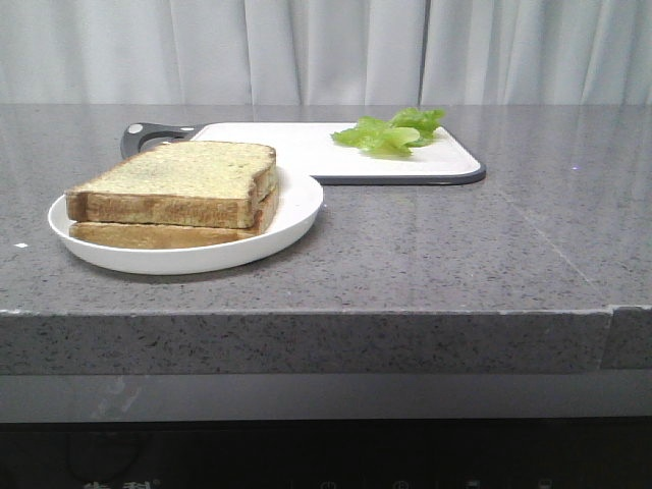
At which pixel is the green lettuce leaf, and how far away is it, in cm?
(411, 127), 55.1 cm
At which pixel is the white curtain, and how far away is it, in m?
(54, 53), 0.818 m
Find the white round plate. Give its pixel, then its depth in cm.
(300, 200), 39.8 cm
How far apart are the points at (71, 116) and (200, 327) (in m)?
0.745
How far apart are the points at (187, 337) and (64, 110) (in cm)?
74.6
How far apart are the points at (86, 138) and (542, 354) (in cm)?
85.0
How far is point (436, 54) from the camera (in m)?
0.811
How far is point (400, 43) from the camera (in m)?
0.802
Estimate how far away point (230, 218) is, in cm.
29.7
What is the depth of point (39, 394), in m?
0.300
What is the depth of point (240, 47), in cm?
81.5
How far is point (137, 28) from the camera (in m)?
0.822
